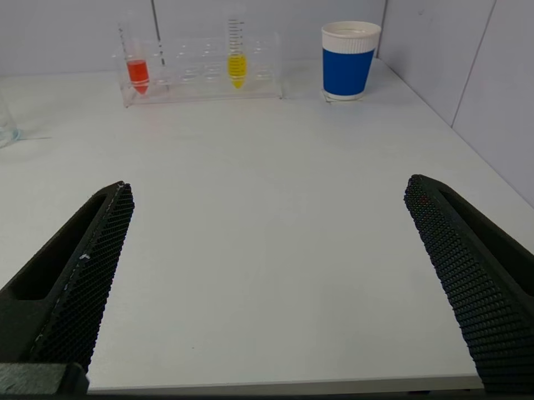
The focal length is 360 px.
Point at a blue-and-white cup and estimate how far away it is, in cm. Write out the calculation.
Location: (351, 36)
Opposite edges: (322, 60), (371, 60)
Size in the image = 371 − 322 = 49 px
Actual size ≈ 6.3 cm
Depth = focal length × actual size / size in the image = 360 × 6.3 / 49 = 46.3 cm
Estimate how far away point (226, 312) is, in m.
0.254
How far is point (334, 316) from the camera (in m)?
0.247
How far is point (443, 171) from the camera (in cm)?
37.7
